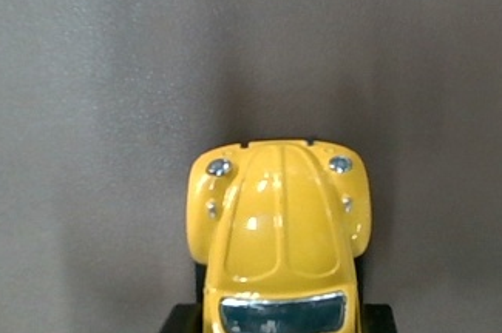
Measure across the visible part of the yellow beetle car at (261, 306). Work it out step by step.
Physical size ≈ 3.6 cm
Opposite edges: (203, 307), (359, 306)
Size in pixels = √((359 - 203)² + (307 - 306)²) = 156 px
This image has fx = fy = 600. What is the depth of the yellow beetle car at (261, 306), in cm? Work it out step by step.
Depth = focal length × physical size / size in pixels = 600 × 3.6 / 156 = 13.8 cm
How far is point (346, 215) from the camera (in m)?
0.146
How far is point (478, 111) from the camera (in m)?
0.164
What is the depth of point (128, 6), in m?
0.150
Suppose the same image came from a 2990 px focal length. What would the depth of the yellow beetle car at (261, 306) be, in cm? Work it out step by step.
Depth = focal length × physical size / size in pixels = 2990 × 3.6 / 156 = 69.0 cm
